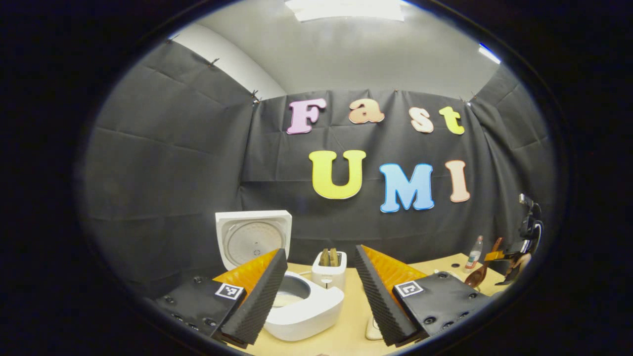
Who's closer to the camera, the spot at pixel (257,114) or the spot at pixel (315,254)?
The spot at pixel (315,254)
Compare the spot at pixel (429,105) with the spot at pixel (224,216): which one is closer to the camera?
The spot at pixel (224,216)
how far between the spot at pixel (224,216) and the spot at pixel (315,254)
29.2 inches
i need the depth for the spot at pixel (206,273)
25.1 inches
